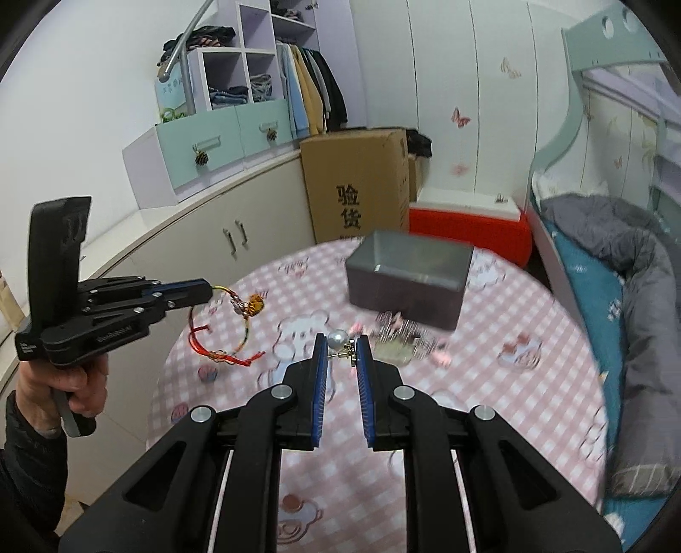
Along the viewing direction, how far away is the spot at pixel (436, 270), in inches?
About 13.8 inches
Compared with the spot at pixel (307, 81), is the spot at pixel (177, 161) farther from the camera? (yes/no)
No
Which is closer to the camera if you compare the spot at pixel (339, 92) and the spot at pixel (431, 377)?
The spot at pixel (431, 377)
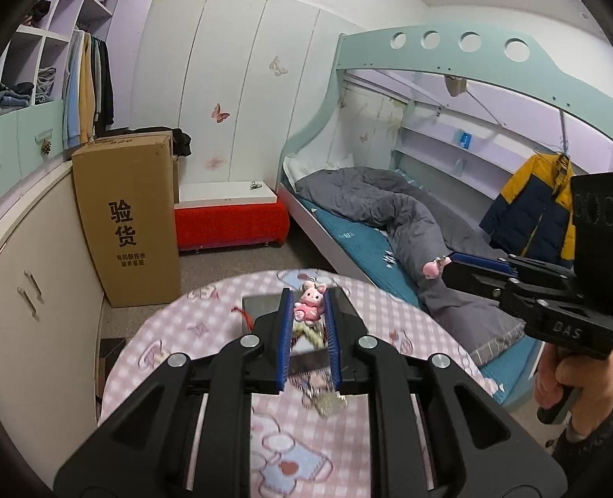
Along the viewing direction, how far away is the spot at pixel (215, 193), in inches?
About 55.9 inches
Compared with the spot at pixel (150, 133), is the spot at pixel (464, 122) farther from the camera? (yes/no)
Yes
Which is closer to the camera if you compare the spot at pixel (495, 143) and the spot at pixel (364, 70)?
The spot at pixel (495, 143)
